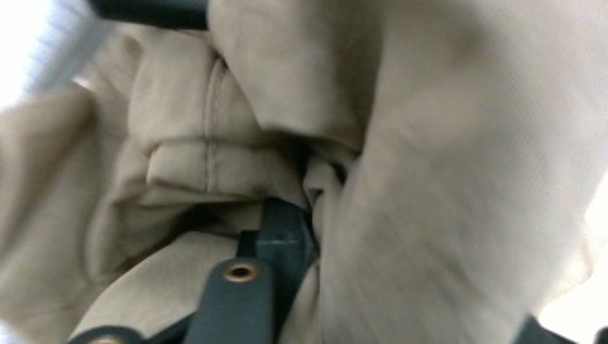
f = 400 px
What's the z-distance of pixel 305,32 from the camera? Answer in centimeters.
7.4

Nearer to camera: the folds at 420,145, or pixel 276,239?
folds at 420,145

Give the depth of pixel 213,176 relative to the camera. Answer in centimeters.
8.9

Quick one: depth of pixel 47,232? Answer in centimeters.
10.3

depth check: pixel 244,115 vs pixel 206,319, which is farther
pixel 244,115

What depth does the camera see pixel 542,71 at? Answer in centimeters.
5.3

